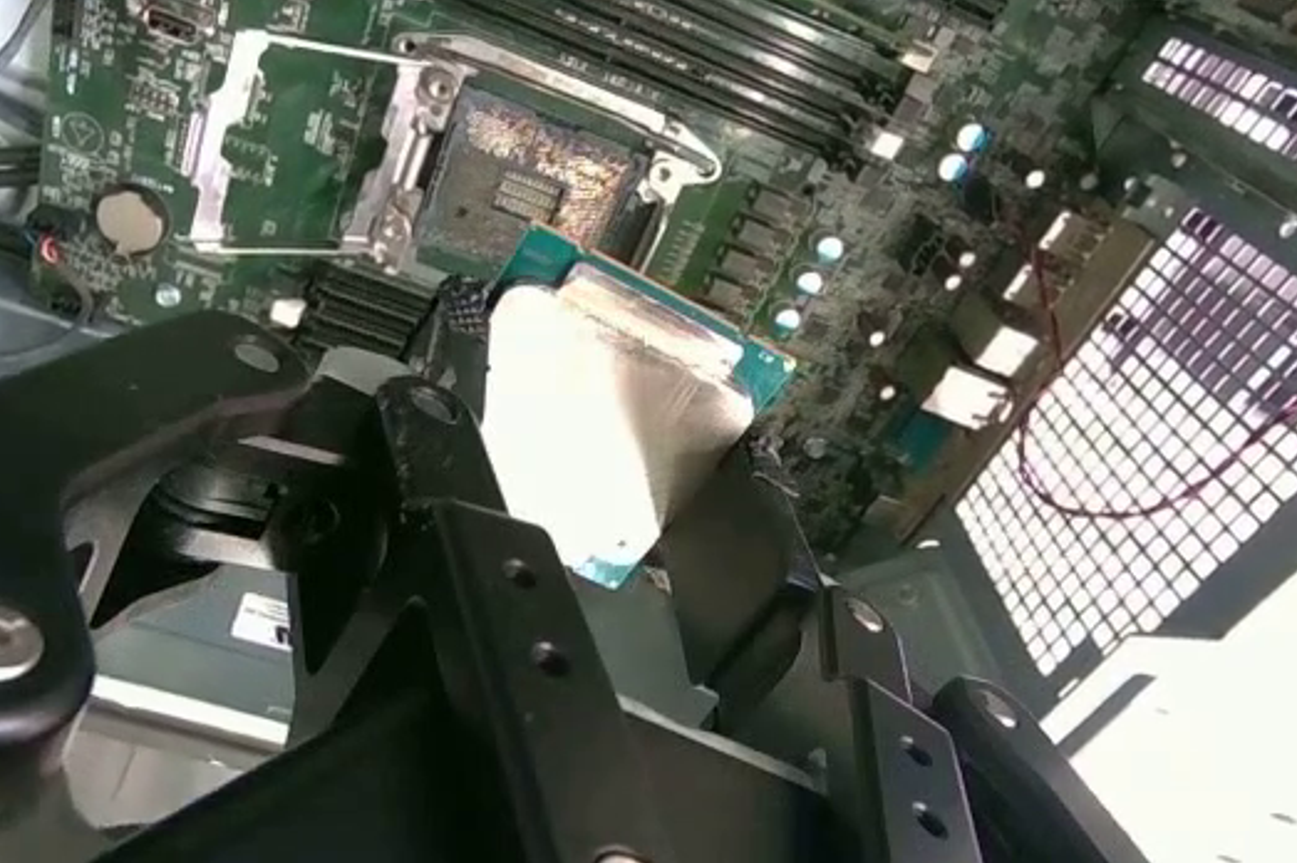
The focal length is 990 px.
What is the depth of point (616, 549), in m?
0.16
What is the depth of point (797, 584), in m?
0.12
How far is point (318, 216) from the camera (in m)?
0.31
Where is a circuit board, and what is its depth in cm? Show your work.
Position in the image: (797, 95)
Edge pixels: (40, 214), (1102, 214)
Apparent span = 1102 − 40 = 1062 px
Real span ≈ 32.1 cm
Distance = focal length × real span / apparent span = 990 × 32.1 / 1062 = 29.9 cm
